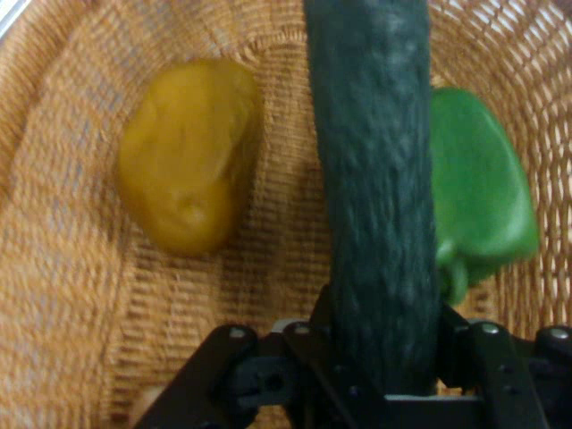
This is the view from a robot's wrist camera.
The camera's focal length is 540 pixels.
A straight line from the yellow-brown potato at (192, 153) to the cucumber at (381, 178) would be 0.097 m long.
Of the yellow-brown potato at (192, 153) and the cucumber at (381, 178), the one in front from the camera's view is the cucumber.
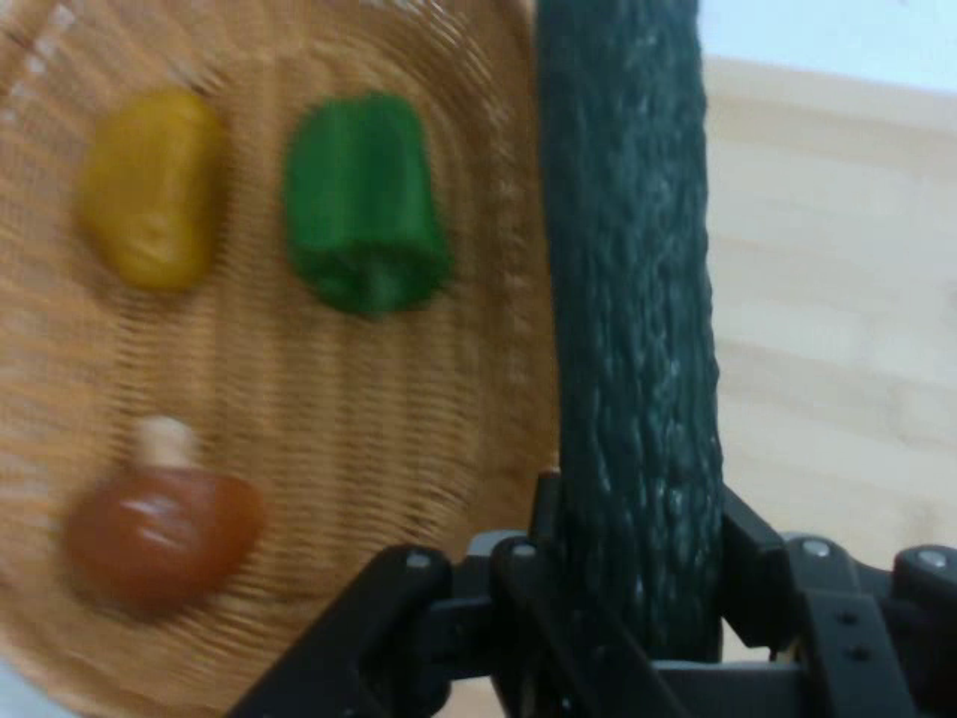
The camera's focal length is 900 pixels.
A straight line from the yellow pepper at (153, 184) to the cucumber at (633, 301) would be 0.290 m long.
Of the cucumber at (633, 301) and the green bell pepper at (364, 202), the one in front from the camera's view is the cucumber.
